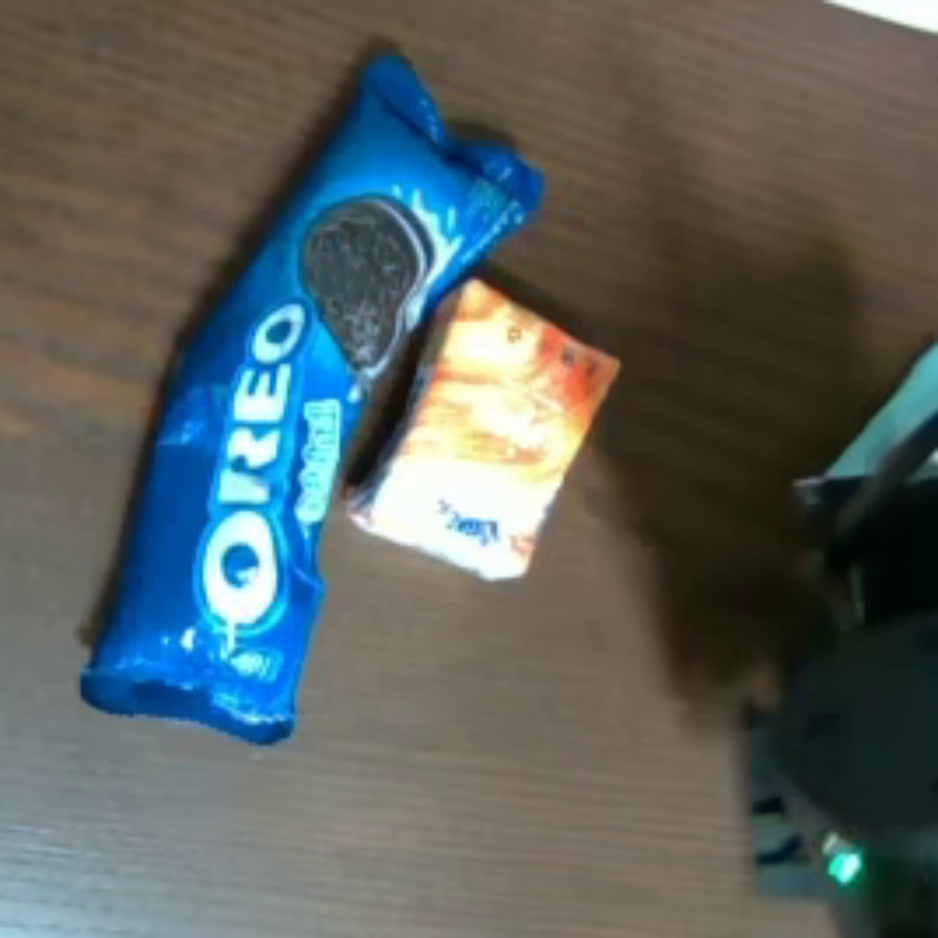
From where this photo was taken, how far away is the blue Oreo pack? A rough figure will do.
It's about 31 centimetres away.
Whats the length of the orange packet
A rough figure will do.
7 centimetres or so.
